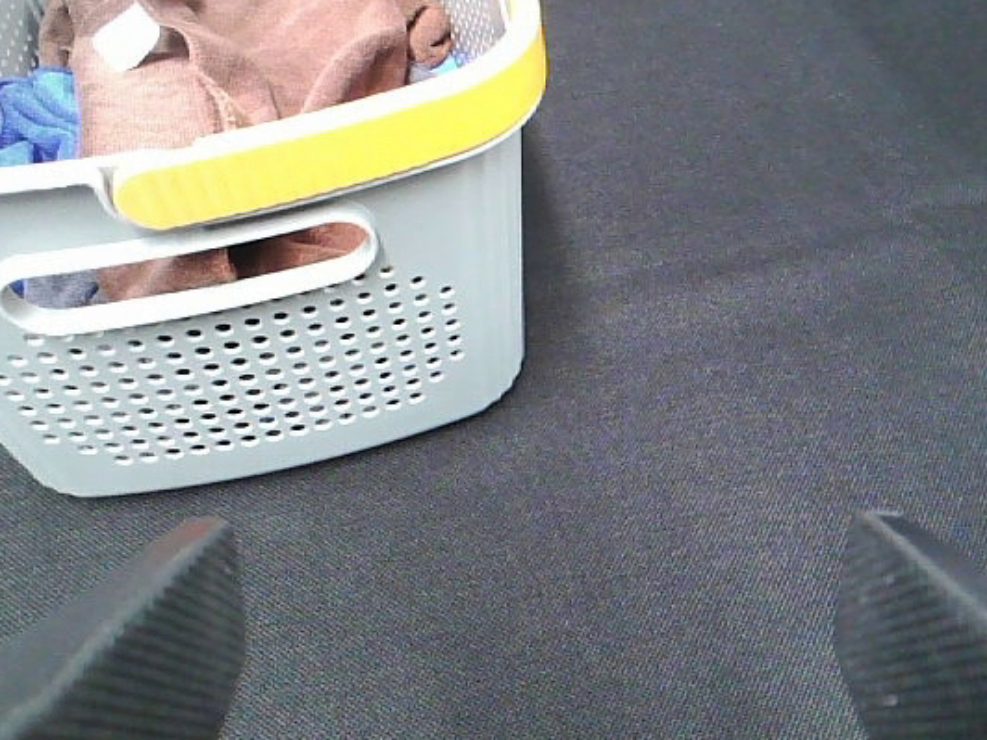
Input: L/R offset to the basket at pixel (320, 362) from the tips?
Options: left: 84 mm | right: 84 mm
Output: left: 84 mm
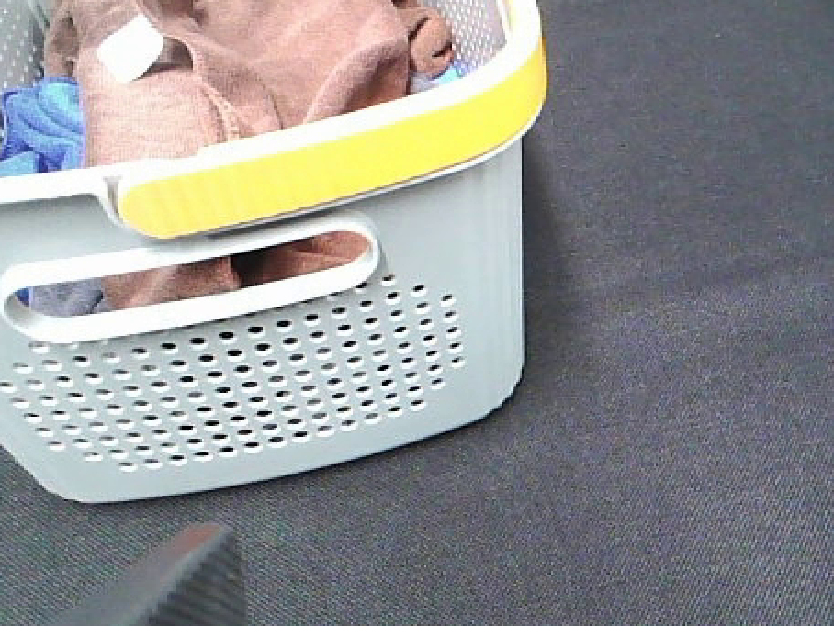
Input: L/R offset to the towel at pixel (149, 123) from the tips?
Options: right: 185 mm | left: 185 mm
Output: left: 185 mm
